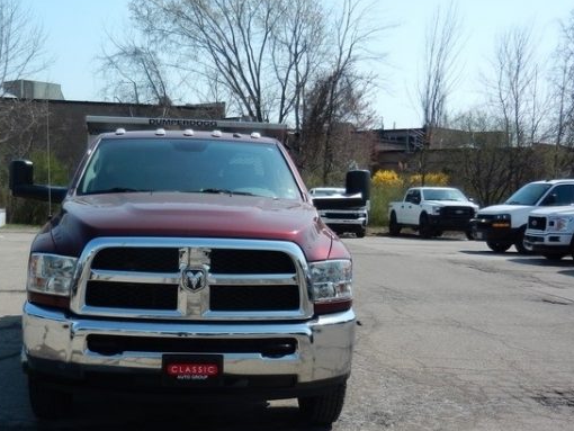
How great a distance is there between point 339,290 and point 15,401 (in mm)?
2563

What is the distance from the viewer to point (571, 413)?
6.25 metres

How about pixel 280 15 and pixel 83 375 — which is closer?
pixel 83 375

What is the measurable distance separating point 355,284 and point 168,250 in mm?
9244

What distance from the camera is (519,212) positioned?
2328 cm

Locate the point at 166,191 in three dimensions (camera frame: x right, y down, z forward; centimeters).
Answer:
(-88, -17, 591)

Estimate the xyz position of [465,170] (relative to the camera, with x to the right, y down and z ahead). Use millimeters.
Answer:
(9307, -2342, 44495)

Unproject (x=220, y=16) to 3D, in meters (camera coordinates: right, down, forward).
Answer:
(-3.59, -10.57, 43.77)

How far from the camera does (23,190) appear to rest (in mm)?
6570

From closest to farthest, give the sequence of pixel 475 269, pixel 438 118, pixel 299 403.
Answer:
pixel 299 403
pixel 475 269
pixel 438 118

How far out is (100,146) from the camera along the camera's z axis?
259 inches

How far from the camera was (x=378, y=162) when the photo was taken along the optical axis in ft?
195

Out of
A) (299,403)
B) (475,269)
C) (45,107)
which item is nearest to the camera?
(299,403)

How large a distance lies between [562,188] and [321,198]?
1725 cm

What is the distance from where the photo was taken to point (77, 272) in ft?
15.1

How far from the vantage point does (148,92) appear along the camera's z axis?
44273 millimetres

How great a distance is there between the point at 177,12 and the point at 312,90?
838 centimetres

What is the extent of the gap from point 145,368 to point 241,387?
558mm

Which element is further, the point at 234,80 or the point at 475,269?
the point at 234,80

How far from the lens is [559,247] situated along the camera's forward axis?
19891mm

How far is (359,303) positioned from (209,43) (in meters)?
34.6

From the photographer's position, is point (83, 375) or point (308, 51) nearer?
point (83, 375)

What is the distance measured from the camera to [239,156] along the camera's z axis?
658 centimetres
